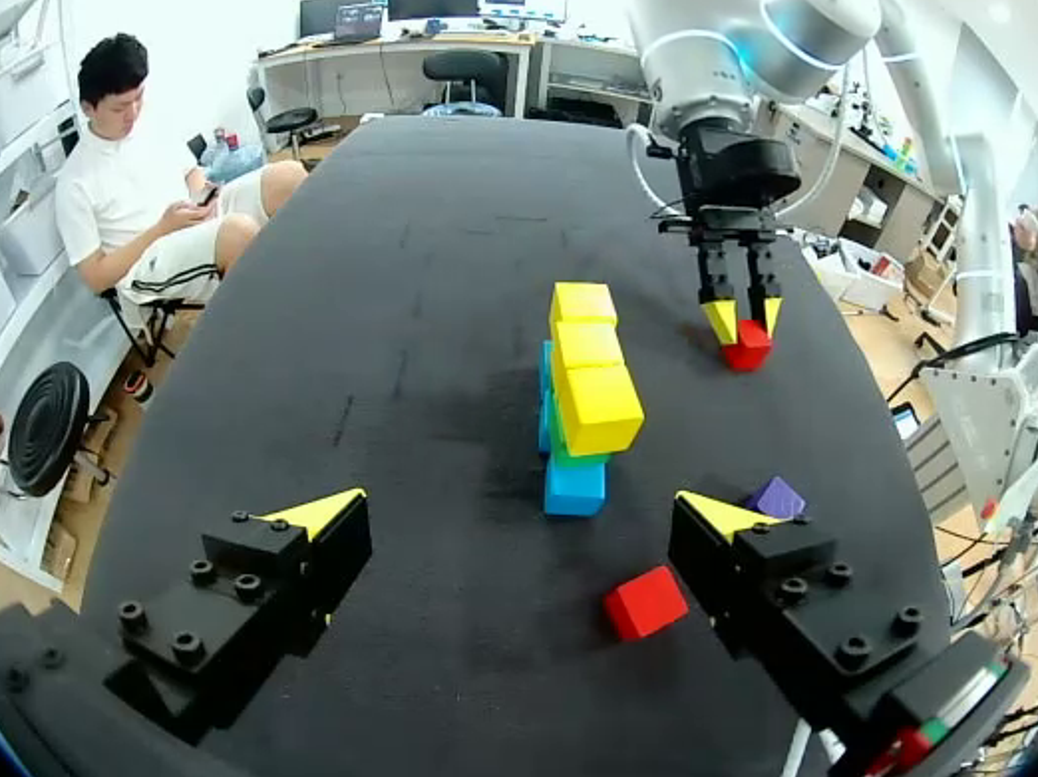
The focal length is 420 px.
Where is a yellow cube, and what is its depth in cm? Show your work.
Position in the image: (599, 404)
Edge pixels: (592, 367), (607, 452)
Apparent span = √((607 − 592)² + (452 − 367)²) = 86 px
True span ≈ 4.0 cm
Depth = focal length × true span / apparent span = 420 × 4.0 / 86 = 19.5 cm
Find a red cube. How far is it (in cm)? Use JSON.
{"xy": [643, 605], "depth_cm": 17.3}
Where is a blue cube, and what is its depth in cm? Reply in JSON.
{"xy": [571, 485], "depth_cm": 21.6}
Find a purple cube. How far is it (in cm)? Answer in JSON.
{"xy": [774, 499], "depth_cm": 21.1}
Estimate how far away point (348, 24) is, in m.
1.881
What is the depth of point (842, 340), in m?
0.361
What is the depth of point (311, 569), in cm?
7.1
